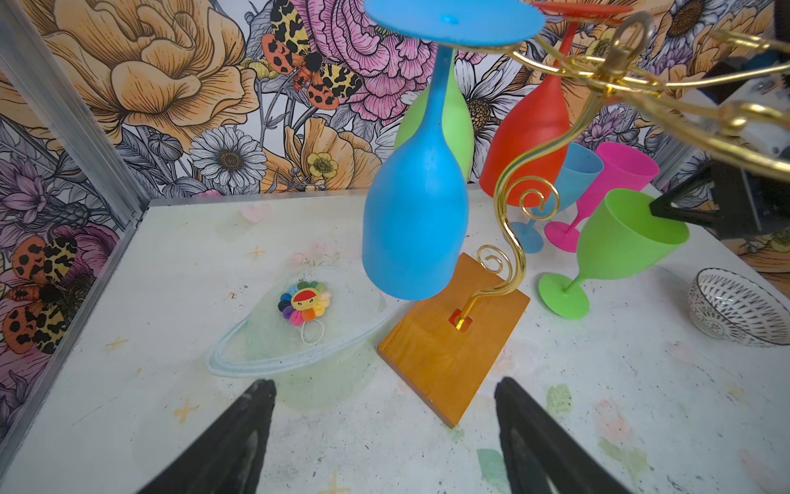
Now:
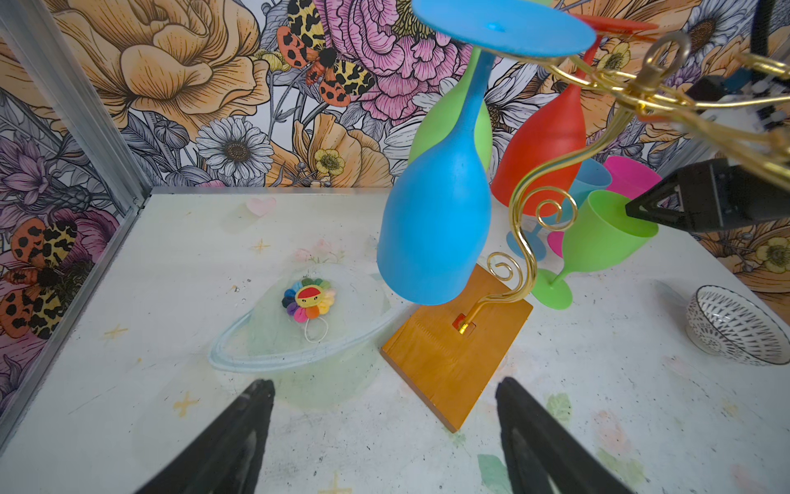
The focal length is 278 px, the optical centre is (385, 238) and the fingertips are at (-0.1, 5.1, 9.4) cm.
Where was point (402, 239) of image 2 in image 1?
[383, 237]
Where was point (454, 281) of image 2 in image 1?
[437, 276]
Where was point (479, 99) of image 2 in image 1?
[442, 92]
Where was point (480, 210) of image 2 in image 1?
[456, 203]
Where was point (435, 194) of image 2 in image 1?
[409, 189]
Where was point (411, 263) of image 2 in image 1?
[393, 260]
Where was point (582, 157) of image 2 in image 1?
[560, 144]
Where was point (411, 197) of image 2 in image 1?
[387, 194]
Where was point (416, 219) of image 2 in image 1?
[392, 215]
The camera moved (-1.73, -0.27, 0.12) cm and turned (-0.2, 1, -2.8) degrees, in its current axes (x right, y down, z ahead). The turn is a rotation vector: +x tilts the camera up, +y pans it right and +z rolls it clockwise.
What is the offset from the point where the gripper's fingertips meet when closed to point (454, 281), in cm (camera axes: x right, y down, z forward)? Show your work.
Match in image 1: (437, 276)
Lens distortion: small
With the camera's turn undone = (437, 276) rotated by (0.2, -1, 2.8) degrees = (430, 277)
Disparity in x = 430 − 454 = -24 px
Pixels from centre = 430 − 385 = 45 px
Depth = (focal length × move right − pixels from centre × move ahead) ÷ disparity = (278 × (-1.73) − 45 × 0.12) ÷ (-24) = (-480.94 − 5.4) ÷ (-24) = -486.34 ÷ (-24) = 20.3 cm
Right of the camera = (x − centre x) × depth ÷ focal length = (454 − 385) × 20.3 ÷ 278 = 5.0 cm
Down from the camera = (y − centre y) × depth ÷ focal length = (281 − 238) × 20.3 ÷ 278 = 3.1 cm
Offset = (right, down, depth) − fingertips = (5.0, 3.1, 20.3) − (-0.1, 5.1, 9.4) = (5.1, -2.0, 10.9) cm
If I closed now, would that point be between the fingertips? no
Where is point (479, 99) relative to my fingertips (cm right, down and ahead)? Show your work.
Match in image 1: (442, 92)
Lens distortion: small
With the camera's turn undone = (442, 92) rotated by (0.2, -1, 2.8) degrees = (444, 94)
Disparity in x = 444 − 479 = -35 px
Pixels from centre = 444 − 385 = 59 px
Depth = (focal length × move right − pixels from centre × move ahead) ÷ disparity = (278 × (-1.73) − 59 × 0.12) ÷ (-35) = (-480.94 − 7.08) ÷ (-35) = -488.02 ÷ (-35) = 13.9 cm
Right of the camera ≈ 4.7 cm
Down from the camera ≈ -6.5 cm
Offset = (right, down, depth) − fingertips = (4.7, -6.5, 13.9) − (-0.1, 5.1, 9.4) = (4.8, -11.6, 4.5) cm
If I closed now, would that point be between the fingertips? no
